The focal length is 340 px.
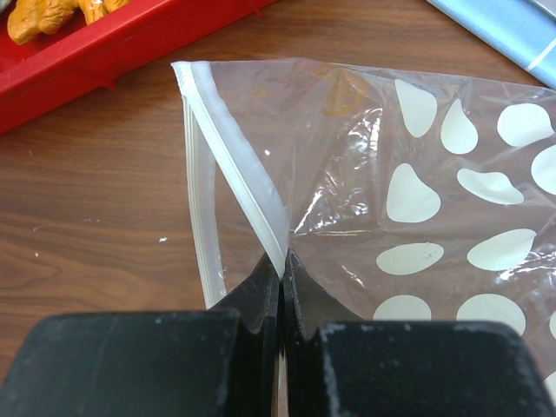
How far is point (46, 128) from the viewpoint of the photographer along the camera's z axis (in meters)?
0.34

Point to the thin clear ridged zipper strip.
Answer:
(234, 148)

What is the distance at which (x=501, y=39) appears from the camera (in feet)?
0.74

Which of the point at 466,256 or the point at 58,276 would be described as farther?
the point at 58,276

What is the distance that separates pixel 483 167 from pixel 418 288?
0.315 ft

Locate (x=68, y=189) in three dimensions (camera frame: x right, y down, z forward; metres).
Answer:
(-0.214, -0.024, 0.334)

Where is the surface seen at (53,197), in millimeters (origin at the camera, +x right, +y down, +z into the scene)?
(-233, -16, 340)

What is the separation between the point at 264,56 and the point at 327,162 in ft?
0.34

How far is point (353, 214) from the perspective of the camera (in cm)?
25.0

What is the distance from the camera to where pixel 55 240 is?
342mm

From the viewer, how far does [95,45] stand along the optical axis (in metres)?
0.23

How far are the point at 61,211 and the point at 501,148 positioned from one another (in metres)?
0.39

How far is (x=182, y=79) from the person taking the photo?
12.5cm

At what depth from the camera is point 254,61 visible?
0.905ft

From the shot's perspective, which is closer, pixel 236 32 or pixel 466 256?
pixel 466 256

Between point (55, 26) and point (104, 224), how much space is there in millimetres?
180

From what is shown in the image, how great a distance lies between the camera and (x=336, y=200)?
0.829 feet

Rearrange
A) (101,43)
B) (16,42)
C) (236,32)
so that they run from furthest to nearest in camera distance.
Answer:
(16,42), (236,32), (101,43)
